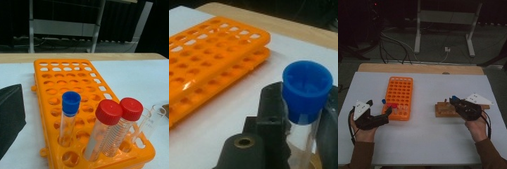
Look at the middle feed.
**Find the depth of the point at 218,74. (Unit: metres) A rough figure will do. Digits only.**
0.32

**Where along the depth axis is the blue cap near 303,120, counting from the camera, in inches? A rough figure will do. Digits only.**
3

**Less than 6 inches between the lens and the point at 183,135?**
Nope.

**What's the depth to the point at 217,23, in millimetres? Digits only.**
414

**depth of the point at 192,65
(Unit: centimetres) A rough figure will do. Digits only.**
32

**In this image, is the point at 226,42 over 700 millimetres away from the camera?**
Nope.

